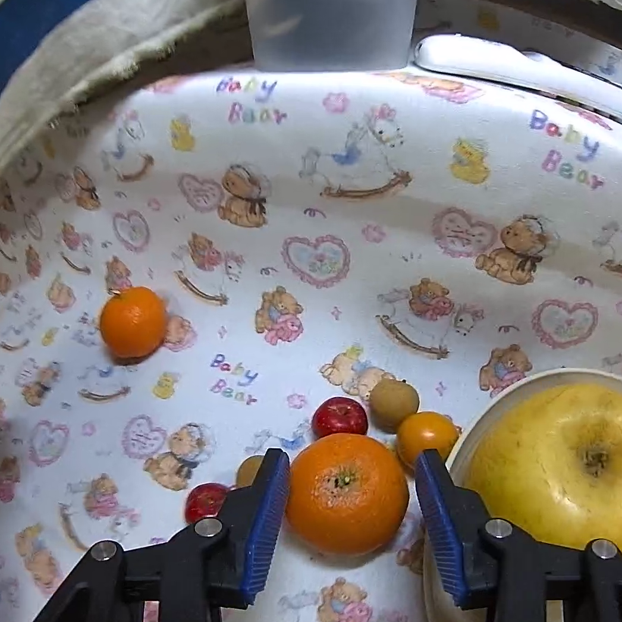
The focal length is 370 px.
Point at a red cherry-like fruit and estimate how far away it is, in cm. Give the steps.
Pixel: (340, 416)
Edge pixels: (311, 419), (366, 414)
Size in the image = sqrt((366 - 311)^2 + (419 - 414)^2) = 55 px
Real size: about 2.5 cm
Distance = focal length * real size / size in the image = 370 * 2.5 / 55 = 16.8 cm
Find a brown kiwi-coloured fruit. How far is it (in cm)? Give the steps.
Pixel: (395, 403)
Edge pixels: (373, 421), (409, 384)
Size in the image = sqrt((409 - 373)^2 + (421 - 384)^2) = 52 px
Real size: about 2.5 cm
Distance = focal length * real size / size in the image = 370 * 2.5 / 52 = 17.8 cm
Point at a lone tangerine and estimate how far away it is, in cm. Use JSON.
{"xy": [133, 321], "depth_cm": 18.3}
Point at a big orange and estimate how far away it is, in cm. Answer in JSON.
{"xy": [347, 502], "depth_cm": 12.2}
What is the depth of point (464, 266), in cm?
15.9
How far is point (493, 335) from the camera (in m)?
0.181
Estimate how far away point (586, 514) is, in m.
0.083
